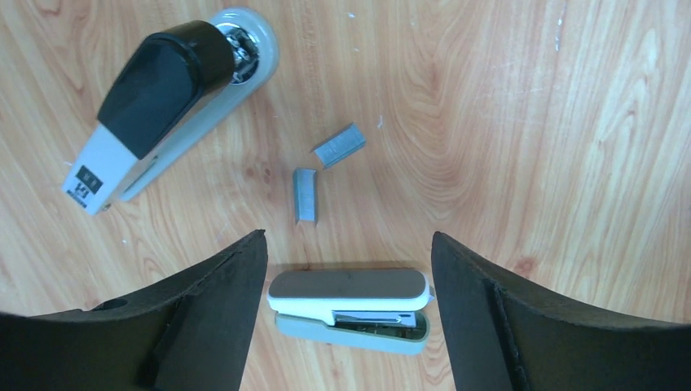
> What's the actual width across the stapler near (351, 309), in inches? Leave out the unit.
1.9
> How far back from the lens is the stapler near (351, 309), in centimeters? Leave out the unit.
21.5
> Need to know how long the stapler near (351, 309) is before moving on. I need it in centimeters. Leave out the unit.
10.2
